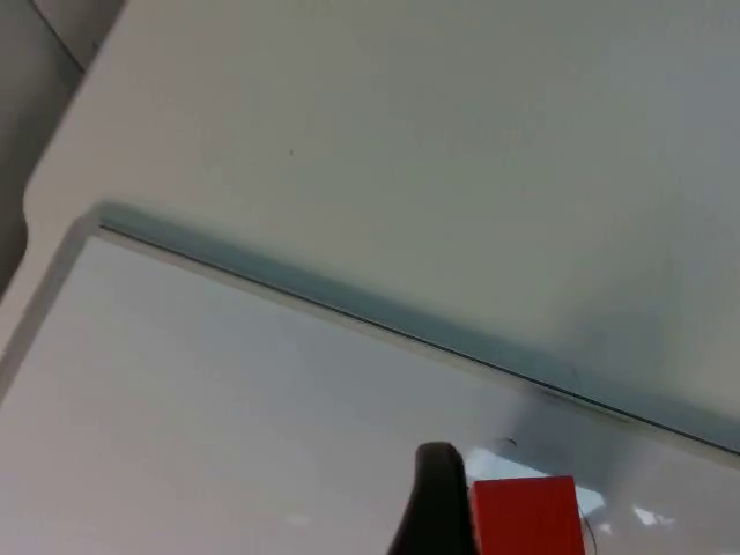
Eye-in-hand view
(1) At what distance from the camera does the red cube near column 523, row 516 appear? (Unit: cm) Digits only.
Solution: 34.7
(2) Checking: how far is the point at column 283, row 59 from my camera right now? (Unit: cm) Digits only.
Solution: 56.0
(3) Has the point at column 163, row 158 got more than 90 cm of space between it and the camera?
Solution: No
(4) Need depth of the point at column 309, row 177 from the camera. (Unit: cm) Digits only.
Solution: 52.9
